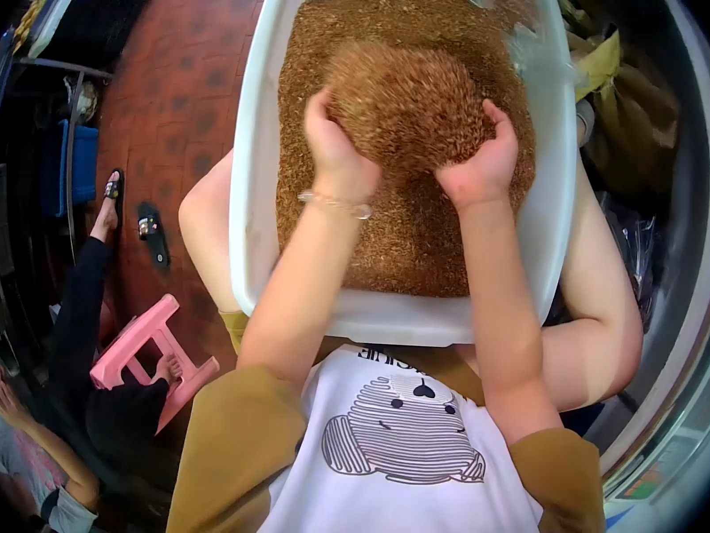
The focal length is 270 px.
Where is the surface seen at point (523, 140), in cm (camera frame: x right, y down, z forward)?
(23.4, -17.3, 29.7)

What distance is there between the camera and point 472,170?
0.758 ft

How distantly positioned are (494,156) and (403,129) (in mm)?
91

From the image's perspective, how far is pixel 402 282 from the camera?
38.0cm

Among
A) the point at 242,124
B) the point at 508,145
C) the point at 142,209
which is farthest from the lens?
the point at 142,209

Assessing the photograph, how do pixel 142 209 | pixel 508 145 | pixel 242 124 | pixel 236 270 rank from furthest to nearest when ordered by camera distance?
pixel 142 209, pixel 236 270, pixel 242 124, pixel 508 145

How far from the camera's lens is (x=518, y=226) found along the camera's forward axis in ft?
1.161

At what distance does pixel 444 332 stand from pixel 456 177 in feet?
0.581

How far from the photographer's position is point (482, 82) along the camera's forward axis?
0.264 meters

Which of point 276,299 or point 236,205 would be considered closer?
point 276,299

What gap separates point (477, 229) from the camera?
9.43 inches

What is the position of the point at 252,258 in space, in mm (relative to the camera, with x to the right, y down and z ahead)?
(-121, -9, 309)

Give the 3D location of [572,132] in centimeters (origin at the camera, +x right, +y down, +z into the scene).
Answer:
(27.5, -16.6, 23.2)

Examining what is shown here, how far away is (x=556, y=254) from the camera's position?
0.280 m

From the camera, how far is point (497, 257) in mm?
236

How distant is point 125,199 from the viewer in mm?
725

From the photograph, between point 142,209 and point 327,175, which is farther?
point 142,209

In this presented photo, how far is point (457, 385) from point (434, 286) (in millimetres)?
153

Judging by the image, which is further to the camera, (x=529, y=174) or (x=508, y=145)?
(x=529, y=174)

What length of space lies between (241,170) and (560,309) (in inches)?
20.73

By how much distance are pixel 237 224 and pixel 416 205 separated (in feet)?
0.763

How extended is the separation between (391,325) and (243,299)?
0.176 m

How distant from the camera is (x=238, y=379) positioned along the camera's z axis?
21.9cm
